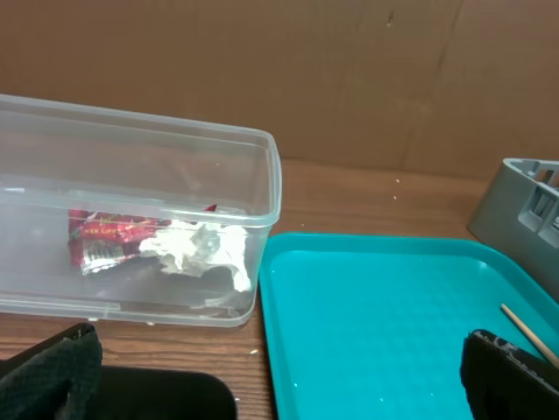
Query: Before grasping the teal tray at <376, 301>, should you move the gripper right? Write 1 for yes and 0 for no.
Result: 1
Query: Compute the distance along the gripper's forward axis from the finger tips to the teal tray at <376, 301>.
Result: 21.7 centimeters
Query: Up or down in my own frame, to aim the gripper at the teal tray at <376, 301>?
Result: down
